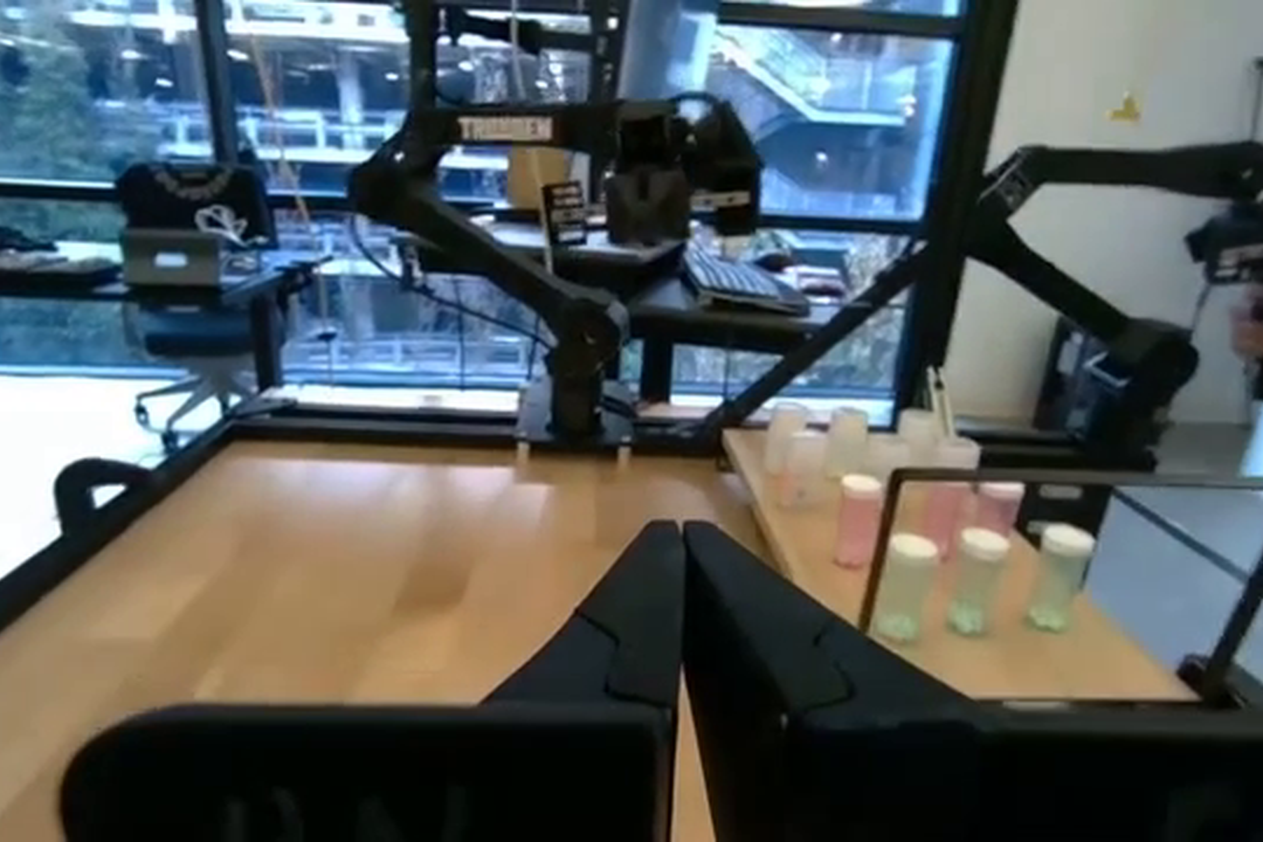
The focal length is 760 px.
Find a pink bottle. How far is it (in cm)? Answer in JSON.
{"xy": [864, 489], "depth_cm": 51.1}
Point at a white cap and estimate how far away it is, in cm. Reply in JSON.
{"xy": [983, 546], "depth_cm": 44.5}
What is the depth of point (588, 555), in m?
0.622
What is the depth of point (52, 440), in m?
2.966
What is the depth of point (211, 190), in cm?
273.3
